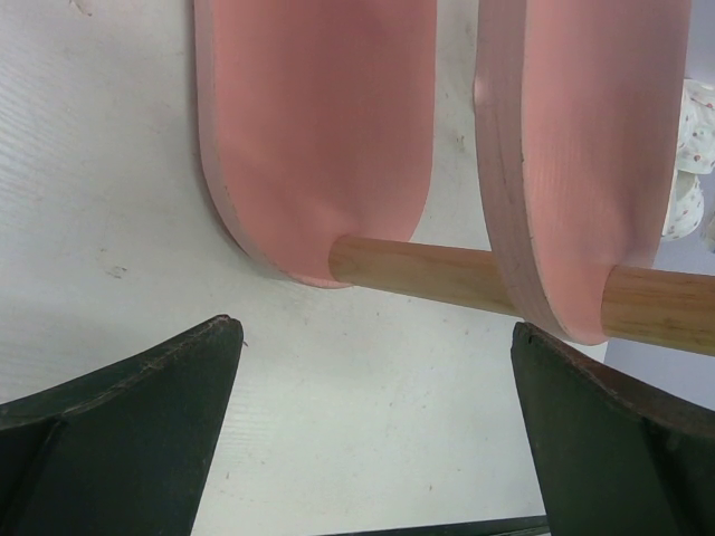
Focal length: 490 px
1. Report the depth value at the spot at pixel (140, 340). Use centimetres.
About 25.6 cm
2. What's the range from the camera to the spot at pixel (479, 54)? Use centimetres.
About 13.0 cm
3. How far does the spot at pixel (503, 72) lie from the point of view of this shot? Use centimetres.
About 12.7 cm
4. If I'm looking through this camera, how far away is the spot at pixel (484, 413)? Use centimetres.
About 52.9 cm
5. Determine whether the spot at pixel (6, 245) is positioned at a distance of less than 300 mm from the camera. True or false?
True
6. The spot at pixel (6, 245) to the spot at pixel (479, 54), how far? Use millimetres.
About 205 mm
